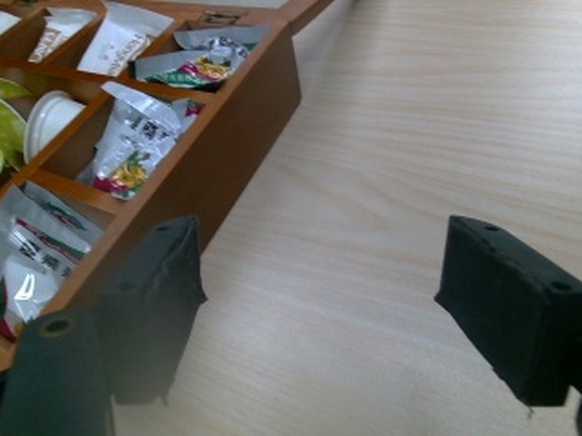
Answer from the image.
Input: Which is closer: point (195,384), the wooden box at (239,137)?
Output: point (195,384)
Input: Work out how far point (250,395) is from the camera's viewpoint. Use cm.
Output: roughly 15.2 cm
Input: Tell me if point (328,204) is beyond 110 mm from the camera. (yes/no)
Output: yes
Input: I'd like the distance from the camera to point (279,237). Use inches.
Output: roughly 7.5 in
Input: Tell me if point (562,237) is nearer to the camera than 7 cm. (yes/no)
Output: no
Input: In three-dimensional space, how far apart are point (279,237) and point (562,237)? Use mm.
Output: roughly 124 mm
